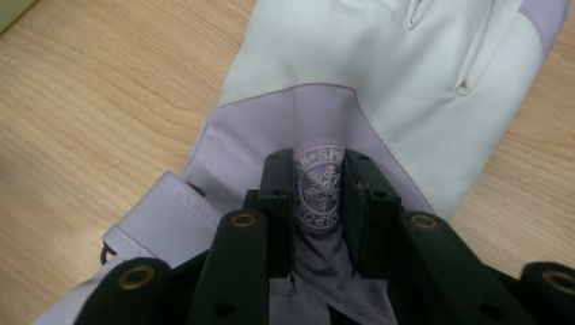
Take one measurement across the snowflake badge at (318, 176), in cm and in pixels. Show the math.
True size ≈ 2.8 cm
Endpoints: (318, 146), (318, 230)
Size in the image = 230 - 146 = 84 px
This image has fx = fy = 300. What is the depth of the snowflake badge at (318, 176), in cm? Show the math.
Distance from the camera = focal length * true size / size in the image = 300 * 2.8 / 84 = 10.0 cm
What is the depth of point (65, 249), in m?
0.153
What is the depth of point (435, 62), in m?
0.120
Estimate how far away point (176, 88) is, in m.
0.179
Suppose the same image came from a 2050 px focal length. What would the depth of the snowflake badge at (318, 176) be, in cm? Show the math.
Distance from the camera = focal length * true size / size in the image = 2050 * 2.8 / 84 = 68.3 cm
